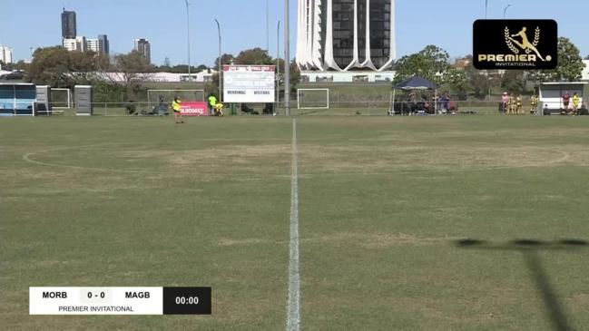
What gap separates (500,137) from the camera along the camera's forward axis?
2577 cm

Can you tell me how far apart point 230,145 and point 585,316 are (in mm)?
17719

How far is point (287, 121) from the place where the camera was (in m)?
40.0

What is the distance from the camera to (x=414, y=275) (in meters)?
6.45

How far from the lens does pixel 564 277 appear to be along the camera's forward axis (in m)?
6.31

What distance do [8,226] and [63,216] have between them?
34.9 inches

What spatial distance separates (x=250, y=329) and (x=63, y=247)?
3528 mm

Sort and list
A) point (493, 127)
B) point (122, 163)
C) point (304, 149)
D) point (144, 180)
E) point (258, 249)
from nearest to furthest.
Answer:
point (258, 249)
point (144, 180)
point (122, 163)
point (304, 149)
point (493, 127)

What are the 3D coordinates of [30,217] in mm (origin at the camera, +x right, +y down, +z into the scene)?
(-3818, 748, 9523)

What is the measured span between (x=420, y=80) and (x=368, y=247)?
4525 centimetres

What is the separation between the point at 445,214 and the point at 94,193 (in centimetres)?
612

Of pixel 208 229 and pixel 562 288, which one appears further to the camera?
pixel 208 229

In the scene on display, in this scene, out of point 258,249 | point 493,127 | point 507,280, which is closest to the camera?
point 507,280

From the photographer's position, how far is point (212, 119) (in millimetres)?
44656

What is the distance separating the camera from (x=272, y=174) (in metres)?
14.3

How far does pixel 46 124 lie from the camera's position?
37.9 meters

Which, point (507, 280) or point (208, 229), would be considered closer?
point (507, 280)

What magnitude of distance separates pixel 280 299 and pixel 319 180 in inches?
306

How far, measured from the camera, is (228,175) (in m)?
14.3

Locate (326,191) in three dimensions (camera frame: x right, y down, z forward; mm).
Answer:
(571, 473, 11836)

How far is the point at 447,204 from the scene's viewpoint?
10.5 meters

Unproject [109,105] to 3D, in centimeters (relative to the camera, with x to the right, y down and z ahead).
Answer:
(-1679, -543, 5975)

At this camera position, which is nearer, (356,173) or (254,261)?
(254,261)
